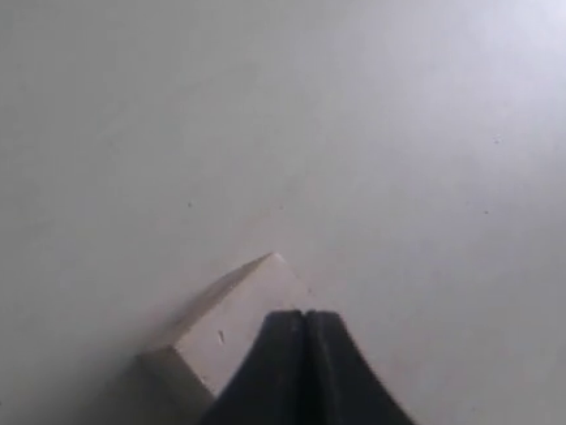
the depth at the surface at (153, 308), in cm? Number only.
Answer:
20.6
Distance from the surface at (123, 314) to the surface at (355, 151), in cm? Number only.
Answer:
11.3
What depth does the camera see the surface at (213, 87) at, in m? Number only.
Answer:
0.240
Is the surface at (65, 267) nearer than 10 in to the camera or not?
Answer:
yes
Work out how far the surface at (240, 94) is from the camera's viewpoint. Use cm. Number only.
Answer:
24.4
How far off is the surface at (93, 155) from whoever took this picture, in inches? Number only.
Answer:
8.4
